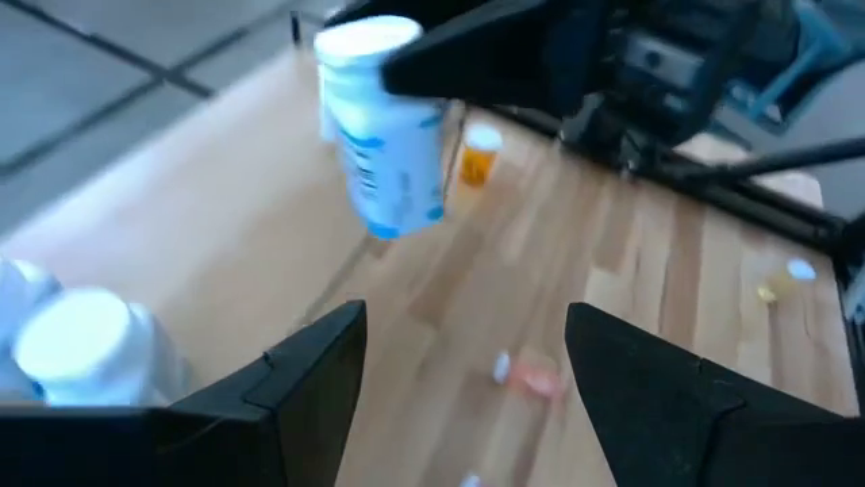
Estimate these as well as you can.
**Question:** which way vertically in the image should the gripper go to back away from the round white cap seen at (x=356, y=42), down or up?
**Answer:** down

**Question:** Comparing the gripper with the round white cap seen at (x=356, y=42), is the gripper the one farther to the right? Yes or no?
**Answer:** yes

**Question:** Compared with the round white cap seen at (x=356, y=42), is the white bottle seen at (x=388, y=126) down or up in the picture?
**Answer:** down

